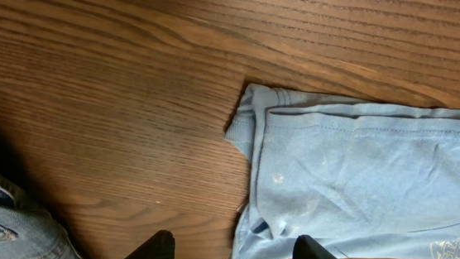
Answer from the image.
How far is it from the fingertips to the blue cloth at <373, 181> in centimeters?

18.5 cm.

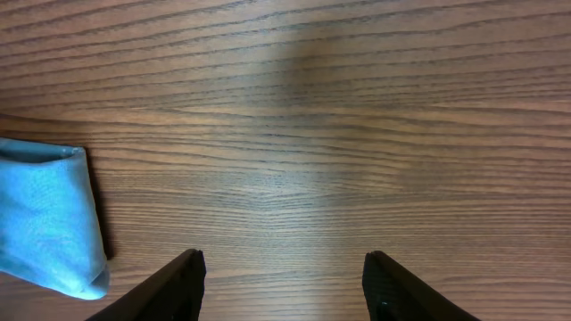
How far is it from the fingertips to the blue cloth at <52, 254> in centimeters?

24.0 cm.

